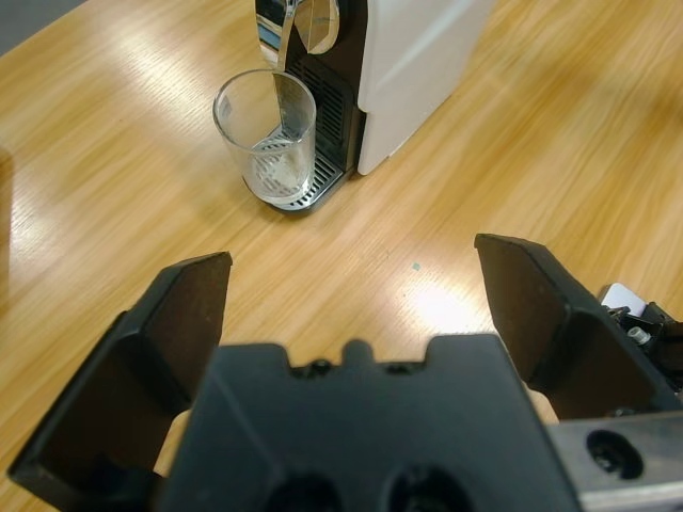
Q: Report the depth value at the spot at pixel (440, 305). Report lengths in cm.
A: About 31.6 centimeters
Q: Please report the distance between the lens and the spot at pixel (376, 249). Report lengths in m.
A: About 0.326 meters
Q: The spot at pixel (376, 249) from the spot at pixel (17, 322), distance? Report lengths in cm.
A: About 33.5 centimeters
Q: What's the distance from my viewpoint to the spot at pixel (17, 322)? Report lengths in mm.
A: About 274 millimeters
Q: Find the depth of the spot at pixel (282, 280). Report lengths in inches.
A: About 12.1 inches
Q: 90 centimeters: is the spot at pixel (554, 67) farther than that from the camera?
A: No
